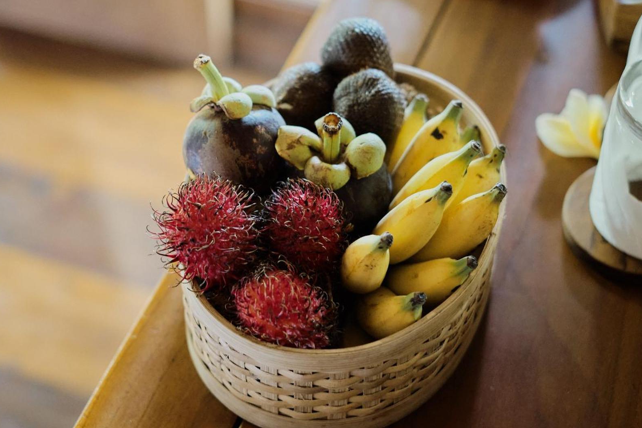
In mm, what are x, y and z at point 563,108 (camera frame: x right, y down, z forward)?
(284, -124, 807)

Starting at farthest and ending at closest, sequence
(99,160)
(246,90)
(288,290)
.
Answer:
(99,160)
(246,90)
(288,290)

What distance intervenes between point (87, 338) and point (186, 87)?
0.68m

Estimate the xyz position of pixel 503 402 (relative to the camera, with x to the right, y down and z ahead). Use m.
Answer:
(0.16, 0.16, 0.59)

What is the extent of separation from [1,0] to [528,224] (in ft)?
5.17

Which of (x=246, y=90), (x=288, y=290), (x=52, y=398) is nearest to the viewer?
(x=288, y=290)

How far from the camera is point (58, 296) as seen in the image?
127 cm

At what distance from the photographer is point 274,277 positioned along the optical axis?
462mm

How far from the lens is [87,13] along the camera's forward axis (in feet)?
5.50

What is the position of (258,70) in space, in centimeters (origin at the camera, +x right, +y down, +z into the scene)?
(-15, -35, 167)

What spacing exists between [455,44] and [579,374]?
454mm

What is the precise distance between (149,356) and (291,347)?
0.20m

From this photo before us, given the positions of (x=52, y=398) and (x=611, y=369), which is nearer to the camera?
(x=611, y=369)

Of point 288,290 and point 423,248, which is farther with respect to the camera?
point 423,248

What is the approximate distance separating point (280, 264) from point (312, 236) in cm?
3

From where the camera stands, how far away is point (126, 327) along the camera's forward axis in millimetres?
1249

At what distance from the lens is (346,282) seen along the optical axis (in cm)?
50

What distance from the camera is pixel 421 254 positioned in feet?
1.82

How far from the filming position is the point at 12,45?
175 centimetres

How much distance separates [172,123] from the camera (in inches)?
61.2

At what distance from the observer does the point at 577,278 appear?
2.20 ft

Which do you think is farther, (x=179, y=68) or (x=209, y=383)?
(x=179, y=68)

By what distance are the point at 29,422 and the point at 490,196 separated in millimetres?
941
